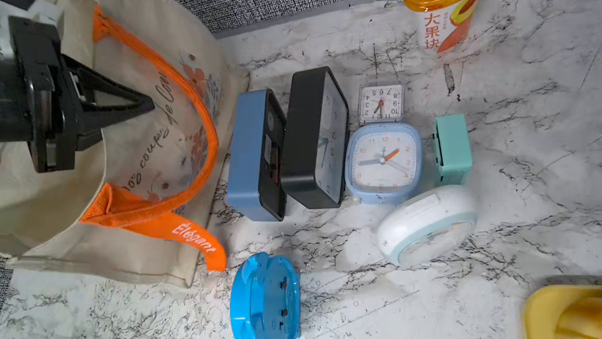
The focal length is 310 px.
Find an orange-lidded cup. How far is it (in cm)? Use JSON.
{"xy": [442, 17], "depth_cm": 37.0}
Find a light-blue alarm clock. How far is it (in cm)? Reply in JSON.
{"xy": [383, 162], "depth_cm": 39.1}
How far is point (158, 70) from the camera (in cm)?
36.2
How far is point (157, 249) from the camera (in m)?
0.42
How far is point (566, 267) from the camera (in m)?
0.32
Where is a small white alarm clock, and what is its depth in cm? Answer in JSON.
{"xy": [382, 103], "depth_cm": 41.9}
